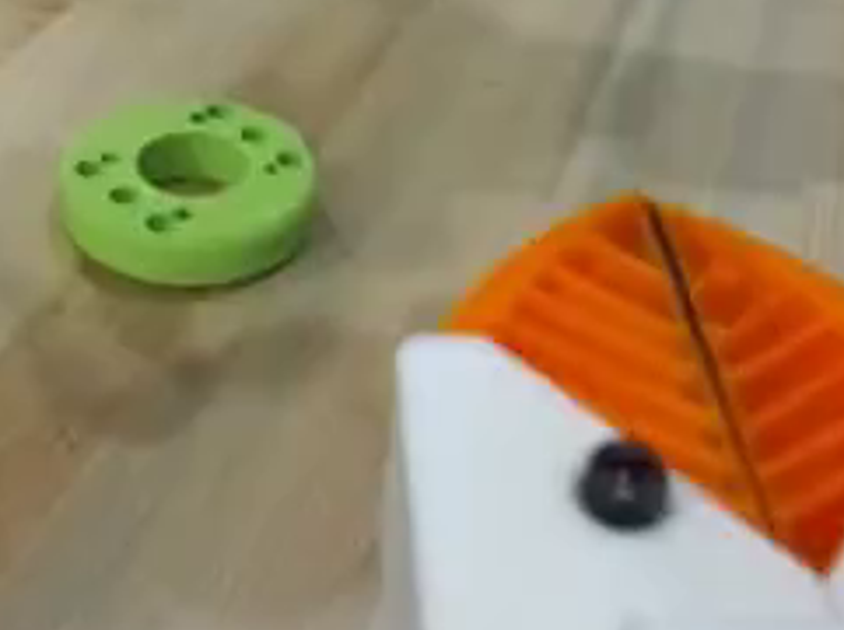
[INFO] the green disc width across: 85 mm.
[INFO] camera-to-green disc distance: 457 mm.
